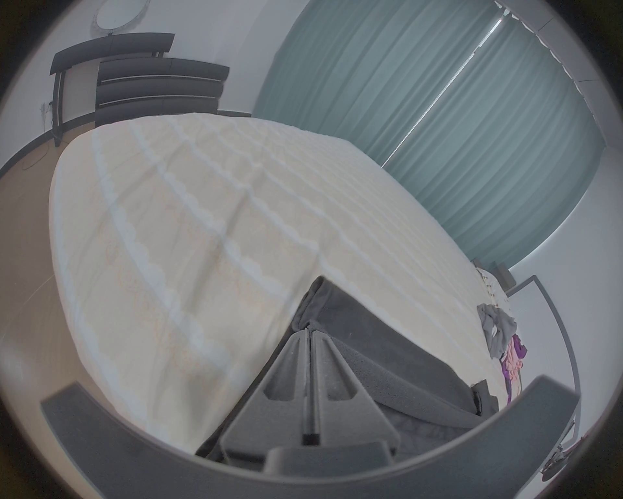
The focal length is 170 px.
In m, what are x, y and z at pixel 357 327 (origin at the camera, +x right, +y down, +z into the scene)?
(0.050, 0.085, 0.169)

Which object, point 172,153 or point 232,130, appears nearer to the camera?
point 172,153

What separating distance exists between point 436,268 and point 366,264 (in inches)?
13.24

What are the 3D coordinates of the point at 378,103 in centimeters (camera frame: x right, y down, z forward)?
(58.5, -126.2, 110.4)

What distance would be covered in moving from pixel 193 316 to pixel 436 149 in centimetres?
171.9

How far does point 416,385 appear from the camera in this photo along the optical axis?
0.500 feet

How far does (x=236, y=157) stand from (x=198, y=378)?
323 mm

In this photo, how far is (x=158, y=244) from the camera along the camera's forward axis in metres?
0.12

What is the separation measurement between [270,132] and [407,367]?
0.61m

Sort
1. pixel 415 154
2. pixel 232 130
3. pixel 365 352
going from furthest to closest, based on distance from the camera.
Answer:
pixel 415 154
pixel 232 130
pixel 365 352

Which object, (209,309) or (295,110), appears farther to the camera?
(295,110)

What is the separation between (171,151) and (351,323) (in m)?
0.35

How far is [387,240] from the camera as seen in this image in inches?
14.13

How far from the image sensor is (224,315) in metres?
0.12

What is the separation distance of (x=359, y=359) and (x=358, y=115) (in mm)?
1751

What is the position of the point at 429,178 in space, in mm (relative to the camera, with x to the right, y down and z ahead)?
(1017, -612, 1196)

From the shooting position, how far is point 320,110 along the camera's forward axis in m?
1.38

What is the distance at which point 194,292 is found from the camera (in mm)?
119

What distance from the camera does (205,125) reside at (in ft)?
0.92

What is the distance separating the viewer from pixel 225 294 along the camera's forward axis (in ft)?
0.44

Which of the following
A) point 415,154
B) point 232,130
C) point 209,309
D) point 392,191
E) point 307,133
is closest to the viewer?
point 209,309

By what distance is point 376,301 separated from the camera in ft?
0.73

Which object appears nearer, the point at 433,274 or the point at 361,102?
the point at 433,274
